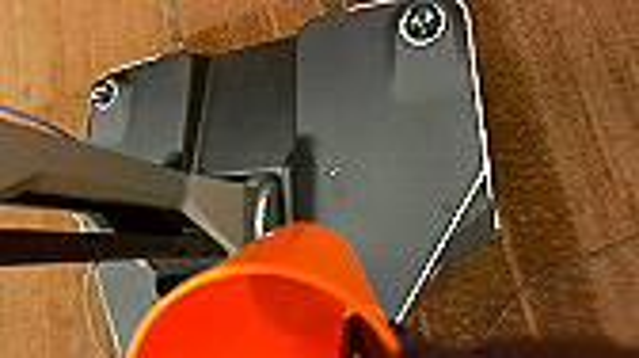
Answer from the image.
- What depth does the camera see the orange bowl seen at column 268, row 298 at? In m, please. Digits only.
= 0.160
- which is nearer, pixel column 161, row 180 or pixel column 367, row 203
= pixel column 161, row 180
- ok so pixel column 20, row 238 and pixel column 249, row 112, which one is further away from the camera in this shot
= pixel column 249, row 112
